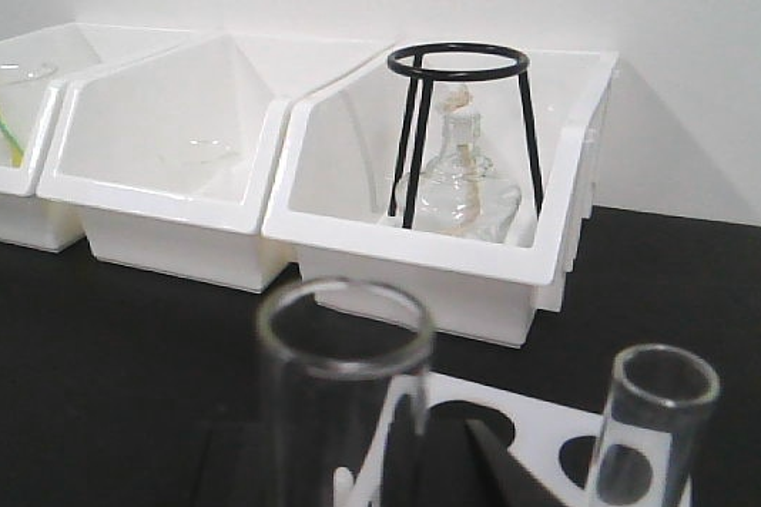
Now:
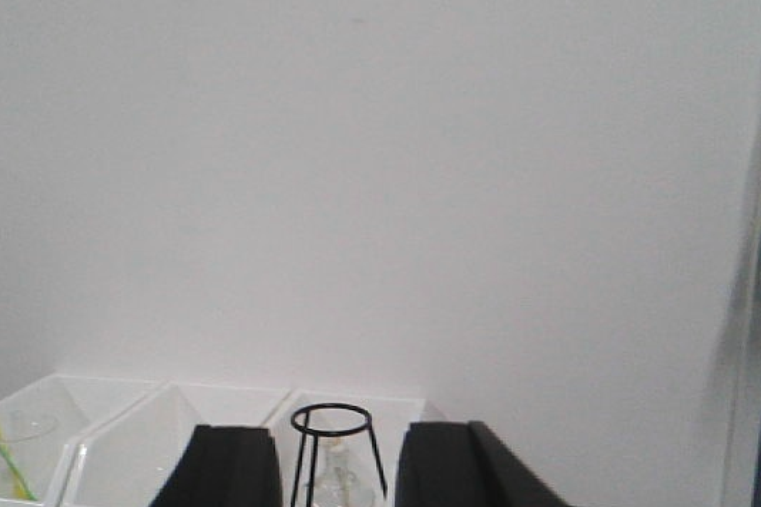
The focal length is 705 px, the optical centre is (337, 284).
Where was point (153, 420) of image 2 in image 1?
[195, 79]
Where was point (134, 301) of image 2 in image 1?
out of view
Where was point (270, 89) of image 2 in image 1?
out of view
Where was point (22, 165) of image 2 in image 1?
out of view
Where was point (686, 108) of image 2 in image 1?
out of view
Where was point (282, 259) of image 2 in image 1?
out of view
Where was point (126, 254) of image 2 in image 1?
out of view
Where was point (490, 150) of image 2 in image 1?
out of view
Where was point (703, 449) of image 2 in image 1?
out of view
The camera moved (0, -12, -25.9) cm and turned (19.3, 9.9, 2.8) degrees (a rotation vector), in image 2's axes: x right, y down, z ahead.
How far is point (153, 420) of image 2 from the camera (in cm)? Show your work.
Match in image 1: (195, 79)
Lens distortion: small
Without the rotation = (195, 79) rotated by (-19.3, -9.9, -2.8) degrees = (65, 329)
Parallax in y = 329 − 420 = -91 px
Pixels from centre = 329 − 284 = 45 px
Depth = (focal length × move down − pixels from centre × move ahead) ÷ parallax = (705 × (-12) − 45 × (-25.9)) ÷ (-91) = (-8460 − (-1165.5)) ÷ (-91) = -7294.5 ÷ (-91) = 80.2 cm
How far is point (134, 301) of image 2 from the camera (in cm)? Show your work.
Match in image 1: out of view, so can't triangulate
Depth ≈ 85.7 cm
